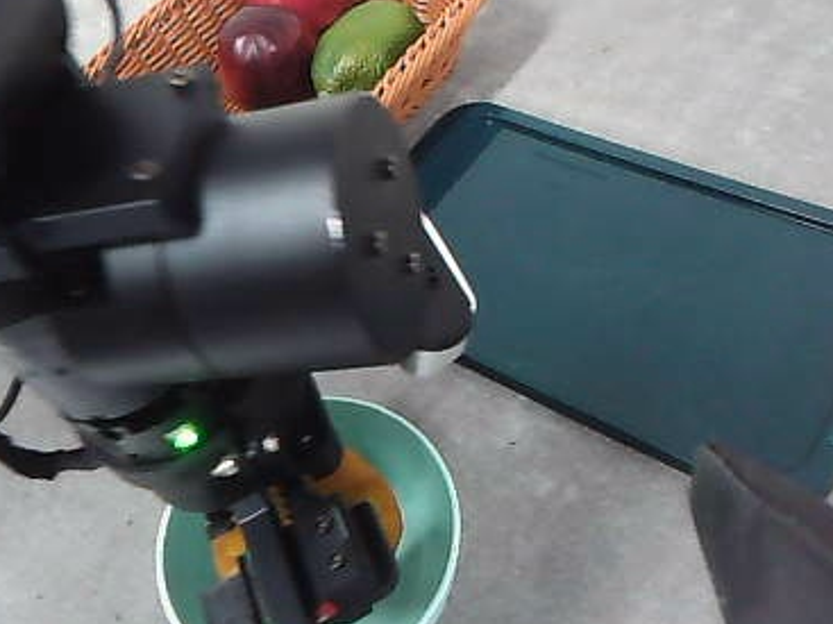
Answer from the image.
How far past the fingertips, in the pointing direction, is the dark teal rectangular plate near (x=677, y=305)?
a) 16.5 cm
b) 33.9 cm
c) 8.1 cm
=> b) 33.9 cm
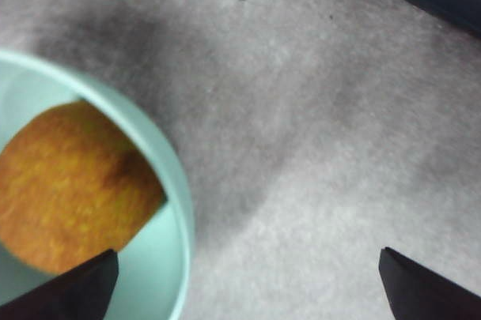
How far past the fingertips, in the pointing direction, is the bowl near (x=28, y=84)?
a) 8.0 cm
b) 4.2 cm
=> b) 4.2 cm
